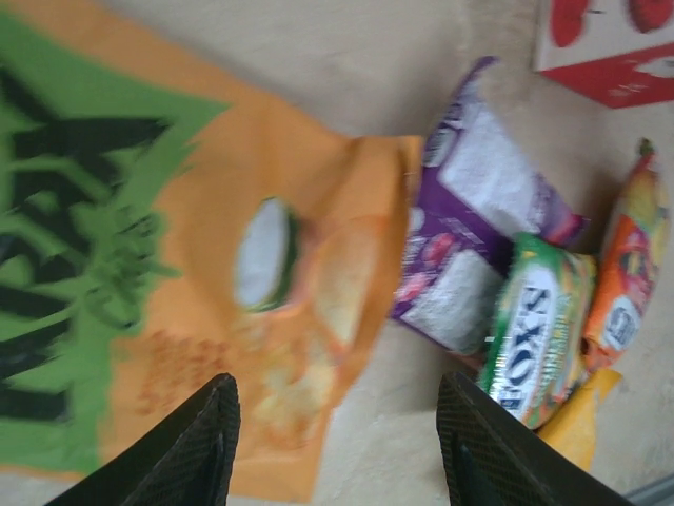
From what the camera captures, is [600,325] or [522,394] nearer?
[522,394]

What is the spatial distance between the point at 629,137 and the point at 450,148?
237mm

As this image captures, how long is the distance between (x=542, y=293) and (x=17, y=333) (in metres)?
0.235

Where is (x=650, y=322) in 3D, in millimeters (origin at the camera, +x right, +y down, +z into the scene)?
(320, 72, 409)

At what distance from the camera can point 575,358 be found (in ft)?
0.876

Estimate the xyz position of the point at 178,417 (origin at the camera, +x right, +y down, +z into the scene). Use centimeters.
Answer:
(-2.8, 3.1, 7.5)

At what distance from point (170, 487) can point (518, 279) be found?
198mm

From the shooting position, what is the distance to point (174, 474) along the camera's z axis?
0.218 feet

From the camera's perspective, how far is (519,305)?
8.70 inches

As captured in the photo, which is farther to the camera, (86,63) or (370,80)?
(370,80)

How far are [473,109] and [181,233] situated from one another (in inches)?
6.09

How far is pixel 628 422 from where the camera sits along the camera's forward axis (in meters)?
0.415

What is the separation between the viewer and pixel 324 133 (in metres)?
0.158

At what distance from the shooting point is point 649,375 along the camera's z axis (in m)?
0.425

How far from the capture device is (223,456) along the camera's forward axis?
0.285 ft

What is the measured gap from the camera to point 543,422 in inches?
10.61

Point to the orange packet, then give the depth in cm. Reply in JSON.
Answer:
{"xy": [190, 244], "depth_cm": 13.3}

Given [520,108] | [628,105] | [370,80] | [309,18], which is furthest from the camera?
[628,105]
